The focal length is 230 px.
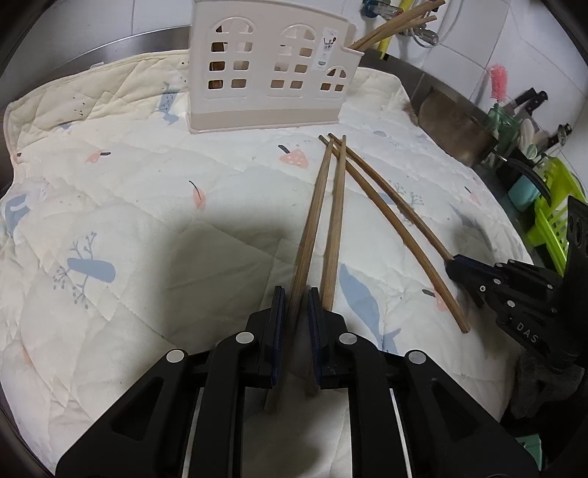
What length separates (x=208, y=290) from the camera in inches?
4.63

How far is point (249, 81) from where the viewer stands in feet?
0.575

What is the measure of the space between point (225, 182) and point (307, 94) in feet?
0.461

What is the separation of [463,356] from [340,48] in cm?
30.5

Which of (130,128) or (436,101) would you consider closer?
(130,128)

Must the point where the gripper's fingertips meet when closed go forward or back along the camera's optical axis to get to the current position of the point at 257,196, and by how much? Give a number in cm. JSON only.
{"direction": "forward", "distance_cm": 3.4}

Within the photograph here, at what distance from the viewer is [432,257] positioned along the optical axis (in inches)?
6.59

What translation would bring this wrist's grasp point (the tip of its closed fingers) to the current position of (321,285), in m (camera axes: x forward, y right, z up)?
(0.003, 0.016, 0.006)

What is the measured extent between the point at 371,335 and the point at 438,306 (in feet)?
0.217

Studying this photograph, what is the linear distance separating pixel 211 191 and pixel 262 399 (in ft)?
0.461

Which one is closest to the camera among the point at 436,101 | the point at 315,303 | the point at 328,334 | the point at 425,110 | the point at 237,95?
the point at 328,334

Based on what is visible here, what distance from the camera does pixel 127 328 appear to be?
91 millimetres

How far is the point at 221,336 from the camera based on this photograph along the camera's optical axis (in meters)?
0.105

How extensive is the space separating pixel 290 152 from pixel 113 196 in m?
0.163

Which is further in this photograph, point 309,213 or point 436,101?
point 436,101

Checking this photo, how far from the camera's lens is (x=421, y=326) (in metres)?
0.129

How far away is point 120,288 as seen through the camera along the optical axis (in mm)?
102

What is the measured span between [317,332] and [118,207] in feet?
0.526

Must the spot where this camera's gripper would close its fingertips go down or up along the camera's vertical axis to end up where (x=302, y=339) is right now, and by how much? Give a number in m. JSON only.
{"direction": "down", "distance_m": 0.020}

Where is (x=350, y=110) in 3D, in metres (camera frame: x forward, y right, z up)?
(0.320, 0.089, 0.207)

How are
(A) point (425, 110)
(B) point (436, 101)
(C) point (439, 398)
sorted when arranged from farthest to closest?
(A) point (425, 110)
(B) point (436, 101)
(C) point (439, 398)

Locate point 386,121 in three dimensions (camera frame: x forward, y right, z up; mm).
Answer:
(333, 157, 202)

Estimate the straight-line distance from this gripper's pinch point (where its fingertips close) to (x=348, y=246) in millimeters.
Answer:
52

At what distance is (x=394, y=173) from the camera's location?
0.749 ft

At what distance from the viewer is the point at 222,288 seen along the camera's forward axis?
0.121 m

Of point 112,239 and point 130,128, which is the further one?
point 130,128

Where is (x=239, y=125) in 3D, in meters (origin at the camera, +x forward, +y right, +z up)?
(0.212, -0.059, 0.117)
